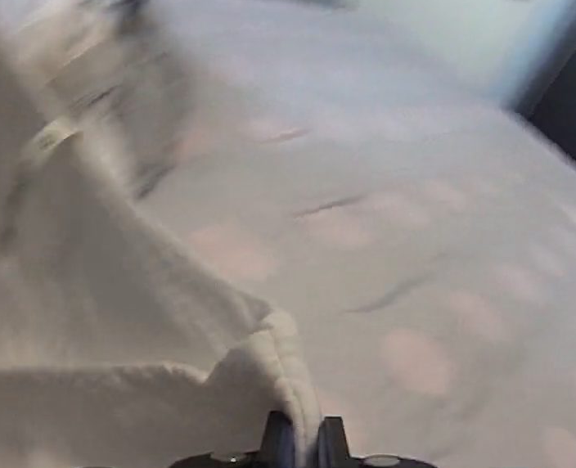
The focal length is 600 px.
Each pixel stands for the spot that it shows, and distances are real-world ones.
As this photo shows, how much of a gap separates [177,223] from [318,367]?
0.173m

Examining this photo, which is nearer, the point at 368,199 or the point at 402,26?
the point at 368,199

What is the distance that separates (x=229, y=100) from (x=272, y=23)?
48.5 centimetres

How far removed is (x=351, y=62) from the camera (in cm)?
120.5

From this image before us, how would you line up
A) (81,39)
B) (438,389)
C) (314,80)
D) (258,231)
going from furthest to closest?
1. (314,80)
2. (258,231)
3. (438,389)
4. (81,39)

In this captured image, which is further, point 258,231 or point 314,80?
point 314,80

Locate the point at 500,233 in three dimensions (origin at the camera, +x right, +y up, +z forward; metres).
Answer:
(0.307, 0.004, 0.857)

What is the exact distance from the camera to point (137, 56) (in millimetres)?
573

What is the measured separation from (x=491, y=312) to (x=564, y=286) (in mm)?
239

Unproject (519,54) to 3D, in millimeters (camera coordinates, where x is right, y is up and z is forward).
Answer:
(951, 760, 2354)

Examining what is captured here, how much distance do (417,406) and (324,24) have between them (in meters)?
1.107

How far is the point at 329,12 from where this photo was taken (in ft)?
5.043

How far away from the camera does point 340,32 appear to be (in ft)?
4.609

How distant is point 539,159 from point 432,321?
0.907 meters

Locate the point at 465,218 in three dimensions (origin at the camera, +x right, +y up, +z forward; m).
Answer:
(0.244, 0.023, 0.828)

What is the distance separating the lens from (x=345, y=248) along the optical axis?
621 millimetres

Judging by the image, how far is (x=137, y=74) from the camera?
1.821 ft

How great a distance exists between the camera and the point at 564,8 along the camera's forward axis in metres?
2.190

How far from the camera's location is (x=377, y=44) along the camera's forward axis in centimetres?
147.8

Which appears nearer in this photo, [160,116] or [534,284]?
[160,116]

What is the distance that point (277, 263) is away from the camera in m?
0.546

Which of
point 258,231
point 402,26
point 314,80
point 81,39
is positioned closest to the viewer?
point 81,39

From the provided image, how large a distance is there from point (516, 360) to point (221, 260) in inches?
12.98
